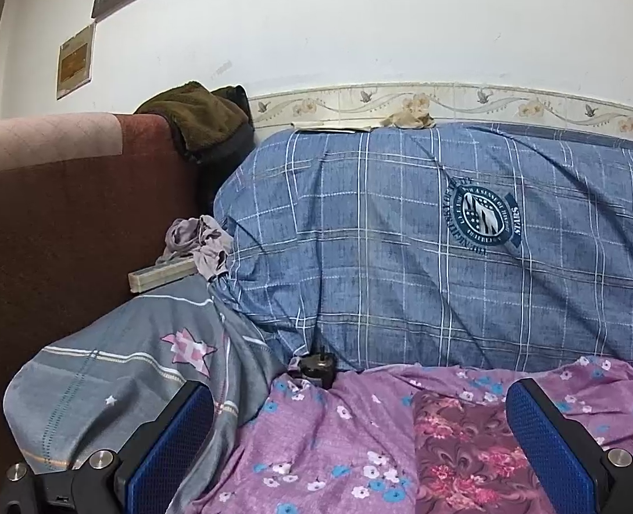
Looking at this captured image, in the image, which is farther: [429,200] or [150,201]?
[150,201]

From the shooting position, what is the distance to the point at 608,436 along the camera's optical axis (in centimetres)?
33.0

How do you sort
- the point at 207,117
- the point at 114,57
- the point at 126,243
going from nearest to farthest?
1. the point at 126,243
2. the point at 207,117
3. the point at 114,57

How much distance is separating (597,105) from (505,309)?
629 mm

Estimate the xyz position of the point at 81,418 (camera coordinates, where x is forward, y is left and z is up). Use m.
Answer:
(0.363, 0.313, -0.198)

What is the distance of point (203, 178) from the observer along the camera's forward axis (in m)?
0.95

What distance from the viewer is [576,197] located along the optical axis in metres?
0.55

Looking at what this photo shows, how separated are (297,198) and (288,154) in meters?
0.12

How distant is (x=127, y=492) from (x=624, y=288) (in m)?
0.77

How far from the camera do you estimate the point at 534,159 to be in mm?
586

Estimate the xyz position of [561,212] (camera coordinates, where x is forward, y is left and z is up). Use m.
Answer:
(0.564, -0.454, 0.091)

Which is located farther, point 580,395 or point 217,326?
point 217,326

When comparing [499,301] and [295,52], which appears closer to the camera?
[499,301]

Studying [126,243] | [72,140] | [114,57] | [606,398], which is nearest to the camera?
[606,398]

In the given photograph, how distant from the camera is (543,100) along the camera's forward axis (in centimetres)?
73.0

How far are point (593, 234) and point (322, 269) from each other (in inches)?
21.41

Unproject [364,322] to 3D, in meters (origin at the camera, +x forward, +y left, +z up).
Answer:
(0.686, -0.092, -0.126)

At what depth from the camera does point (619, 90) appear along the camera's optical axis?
2.110 feet

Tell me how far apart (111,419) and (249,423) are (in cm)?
21.4

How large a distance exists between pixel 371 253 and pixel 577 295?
412 mm

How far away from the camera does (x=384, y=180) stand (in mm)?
703

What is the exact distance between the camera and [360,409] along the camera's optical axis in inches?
20.43

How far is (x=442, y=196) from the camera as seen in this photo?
0.66 metres
